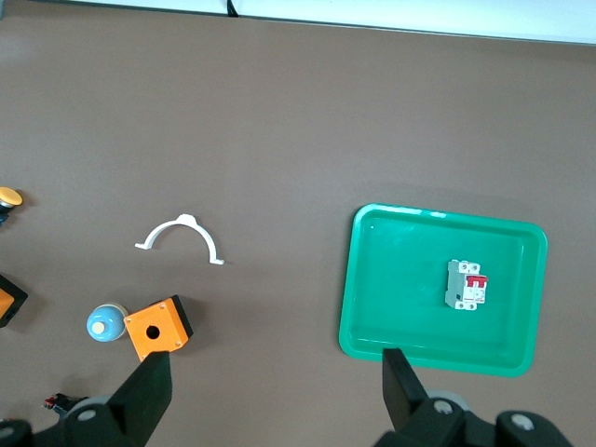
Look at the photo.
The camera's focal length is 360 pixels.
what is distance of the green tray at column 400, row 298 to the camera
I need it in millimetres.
Its depth is about 630 millimetres.
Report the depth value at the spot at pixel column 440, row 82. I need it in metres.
The camera is 0.626 metres from the spot at pixel column 440, row 82.
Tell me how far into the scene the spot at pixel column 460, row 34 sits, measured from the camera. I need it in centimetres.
62.5 centimetres from the camera.
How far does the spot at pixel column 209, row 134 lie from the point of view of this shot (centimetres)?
62.5 centimetres, roughly.
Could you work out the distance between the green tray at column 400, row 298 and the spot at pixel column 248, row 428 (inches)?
Just about 13.9 inches.
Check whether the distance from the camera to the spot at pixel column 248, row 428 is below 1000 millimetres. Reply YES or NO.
YES.
